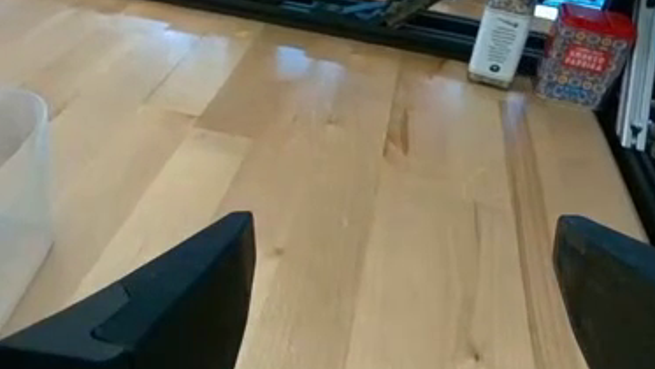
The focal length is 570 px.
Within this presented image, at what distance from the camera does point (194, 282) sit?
0.253ft

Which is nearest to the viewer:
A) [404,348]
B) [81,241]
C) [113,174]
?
[404,348]

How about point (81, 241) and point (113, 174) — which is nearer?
point (81, 241)

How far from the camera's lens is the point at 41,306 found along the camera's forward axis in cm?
28.7

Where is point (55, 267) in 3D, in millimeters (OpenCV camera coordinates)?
(-144, 44, 306)

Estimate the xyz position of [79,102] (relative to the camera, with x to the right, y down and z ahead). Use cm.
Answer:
(-18.5, -6.1, 42.4)

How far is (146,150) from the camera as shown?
1.283ft

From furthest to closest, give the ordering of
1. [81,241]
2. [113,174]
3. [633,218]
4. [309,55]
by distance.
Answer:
[309,55]
[633,218]
[113,174]
[81,241]

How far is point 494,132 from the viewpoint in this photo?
469mm

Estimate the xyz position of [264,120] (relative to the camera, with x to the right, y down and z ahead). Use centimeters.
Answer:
(-4.9, -5.0, 43.8)

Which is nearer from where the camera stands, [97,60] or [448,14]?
[97,60]

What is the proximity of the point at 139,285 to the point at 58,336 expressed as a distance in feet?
0.047

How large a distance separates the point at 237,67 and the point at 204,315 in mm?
438

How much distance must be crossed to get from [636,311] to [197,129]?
0.368 meters

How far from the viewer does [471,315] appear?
31.5cm

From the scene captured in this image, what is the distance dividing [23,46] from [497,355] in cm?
44.1

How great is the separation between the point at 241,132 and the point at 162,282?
0.352 metres

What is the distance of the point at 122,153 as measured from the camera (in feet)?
1.261

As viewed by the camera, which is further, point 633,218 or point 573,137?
point 573,137

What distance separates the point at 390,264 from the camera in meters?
0.337

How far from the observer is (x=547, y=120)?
49.7 centimetres

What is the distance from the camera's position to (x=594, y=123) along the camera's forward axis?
0.503 m

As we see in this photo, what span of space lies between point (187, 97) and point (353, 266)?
0.207m
